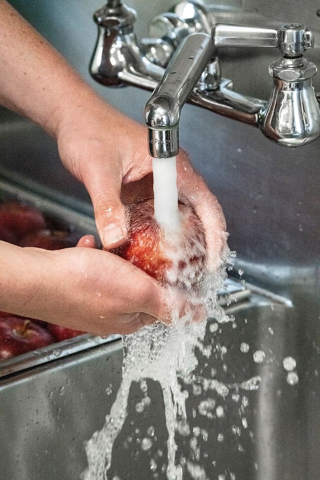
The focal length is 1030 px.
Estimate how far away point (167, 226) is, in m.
0.831
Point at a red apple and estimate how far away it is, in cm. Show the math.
Location: (166, 246)
Edge pixels: (128, 218), (203, 274)
Apparent span = √((203 - 128)² + (274 - 218)²) = 94 px
Physical span ≈ 7.6 cm
Distance from the camera = focal length · physical span / apparent span = 1030 · 7.6 / 94 = 83.3 cm
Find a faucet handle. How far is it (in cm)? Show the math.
Location: (264, 38)
Edge pixels: (211, 34), (313, 41)
Apparent span = √((313 - 211)² + (41 - 34)²) = 102 px
Physical span ≈ 8.0 cm
Distance from the camera = focal length · physical span / apparent span = 1030 · 8.0 / 102 = 80.8 cm
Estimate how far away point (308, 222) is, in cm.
96.9
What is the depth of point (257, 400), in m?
1.015
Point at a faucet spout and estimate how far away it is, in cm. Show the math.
Location: (175, 93)
Edge pixels: (151, 156), (199, 33)
Apparent span = √((199 - 151)² + (156 - 33)²) = 132 px
Physical span ≈ 10.0 cm
Distance from the camera = focal length · physical span / apparent span = 1030 · 10.0 / 132 = 78.0 cm
